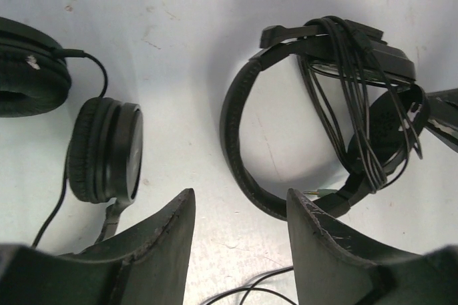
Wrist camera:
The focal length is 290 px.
How far is the black headphones at [15, 75] from the end effector fingertips in m? Round it.
Answer: ~0.13 m
How far past the fingertips, in the pointing direction, is the earcup at [85, 137] in m? Round it.
Answer: ~0.03 m
Is my end effector aligned on the earcup at [85, 137] inside 0.046 m? Answer yes or no.
Answer: No
